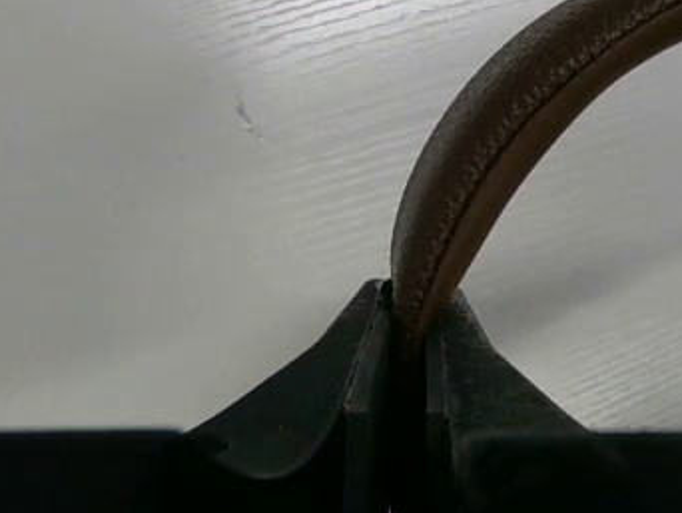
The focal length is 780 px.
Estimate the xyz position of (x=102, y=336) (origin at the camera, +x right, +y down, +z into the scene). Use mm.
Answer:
(-77, 26, 270)

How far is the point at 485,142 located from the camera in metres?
0.118

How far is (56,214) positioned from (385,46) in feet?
0.410

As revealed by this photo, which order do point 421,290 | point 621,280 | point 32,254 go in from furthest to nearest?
point 621,280, point 32,254, point 421,290

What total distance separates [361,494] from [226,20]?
0.221 m

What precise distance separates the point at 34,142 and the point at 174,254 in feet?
0.188

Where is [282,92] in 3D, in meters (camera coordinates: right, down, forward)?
(-0.020, -0.057, 0.276)

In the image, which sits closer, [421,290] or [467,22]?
[421,290]

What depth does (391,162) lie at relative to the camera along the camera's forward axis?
0.279 m

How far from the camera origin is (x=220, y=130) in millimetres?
273

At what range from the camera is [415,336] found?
11.9 centimetres

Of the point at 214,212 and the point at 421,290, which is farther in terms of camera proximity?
the point at 214,212

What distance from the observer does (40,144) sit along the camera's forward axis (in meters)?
0.268

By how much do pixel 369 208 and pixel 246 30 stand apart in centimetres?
7.5

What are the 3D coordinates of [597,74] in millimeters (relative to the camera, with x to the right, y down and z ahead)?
(40, -28, 116)

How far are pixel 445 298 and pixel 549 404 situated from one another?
3.6 cm

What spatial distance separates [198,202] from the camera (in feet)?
0.895

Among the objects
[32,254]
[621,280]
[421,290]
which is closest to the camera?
[421,290]

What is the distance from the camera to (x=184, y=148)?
27.2cm

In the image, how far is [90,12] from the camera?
26.9 centimetres

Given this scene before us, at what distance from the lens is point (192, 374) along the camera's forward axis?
273 mm

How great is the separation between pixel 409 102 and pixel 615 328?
115mm

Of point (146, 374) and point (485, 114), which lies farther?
point (146, 374)
